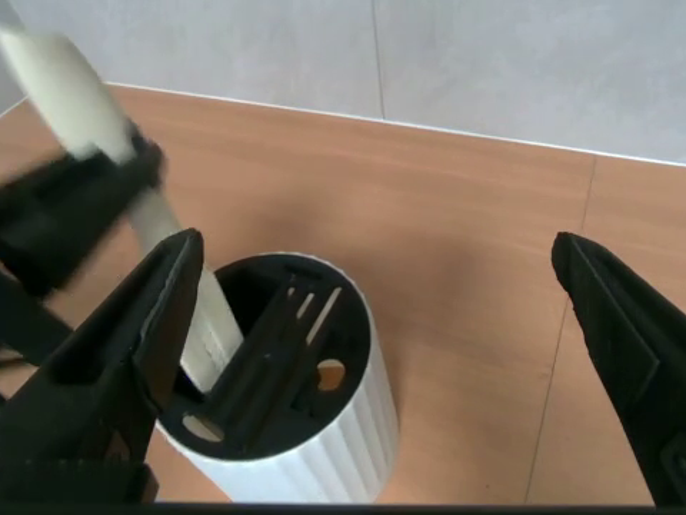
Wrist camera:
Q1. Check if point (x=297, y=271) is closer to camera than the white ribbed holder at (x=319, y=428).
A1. No

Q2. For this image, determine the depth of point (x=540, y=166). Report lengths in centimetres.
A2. About 63.6cm

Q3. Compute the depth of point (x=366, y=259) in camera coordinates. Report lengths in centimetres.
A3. About 60.6cm

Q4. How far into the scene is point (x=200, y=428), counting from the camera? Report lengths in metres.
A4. About 0.273m

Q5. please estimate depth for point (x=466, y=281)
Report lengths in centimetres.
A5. About 55.3cm

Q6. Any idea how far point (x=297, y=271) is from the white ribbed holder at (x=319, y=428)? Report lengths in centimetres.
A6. About 11.3cm

